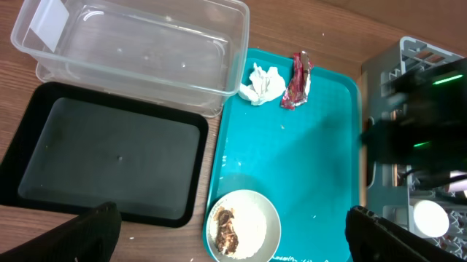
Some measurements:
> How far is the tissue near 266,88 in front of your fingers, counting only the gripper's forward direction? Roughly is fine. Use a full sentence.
The along-axis distance from the fingertips to the tissue near 266,88 works out to 38 cm.
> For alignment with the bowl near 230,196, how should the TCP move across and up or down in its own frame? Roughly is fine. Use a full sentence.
The in-plane displacement from the gripper axis to the bowl near 230,196 amounts to 1 cm left and 21 cm down.
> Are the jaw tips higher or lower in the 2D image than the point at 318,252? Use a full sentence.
In the 2D image, the jaw tips appear higher than the point at 318,252.
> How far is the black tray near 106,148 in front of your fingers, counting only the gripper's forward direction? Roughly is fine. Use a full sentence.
The along-axis distance from the fingertips to the black tray near 106,148 works out to 27 cm.
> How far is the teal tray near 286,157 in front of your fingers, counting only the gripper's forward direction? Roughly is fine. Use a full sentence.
The along-axis distance from the fingertips to the teal tray near 286,157 works out to 32 cm.
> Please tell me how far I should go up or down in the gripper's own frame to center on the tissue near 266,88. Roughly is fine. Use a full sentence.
The TCP, moving up or down in the gripper's own frame to center on the tissue near 266,88, needs to go 5 cm down.
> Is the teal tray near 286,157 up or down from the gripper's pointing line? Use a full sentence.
In the end effector's frame, pointing straight at the teal tray near 286,157 requires the gripper to move down.
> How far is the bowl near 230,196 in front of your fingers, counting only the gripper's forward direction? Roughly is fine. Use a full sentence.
The along-axis distance from the fingertips to the bowl near 230,196 works out to 25 cm.
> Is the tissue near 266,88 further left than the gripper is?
Nope.
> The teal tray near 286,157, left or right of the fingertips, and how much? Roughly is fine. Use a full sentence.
The lateral shift required before the jaws line up with the teal tray near 286,157 is 10 cm right.
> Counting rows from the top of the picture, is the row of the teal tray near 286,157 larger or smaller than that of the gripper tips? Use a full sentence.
The row number is smaller for the teal tray near 286,157.
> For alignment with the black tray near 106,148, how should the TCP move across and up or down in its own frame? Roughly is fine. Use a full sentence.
In the gripper's frame, pointing the fingers straight at the black tray near 106,148 calls for a shift of 21 cm left and 12 cm down.
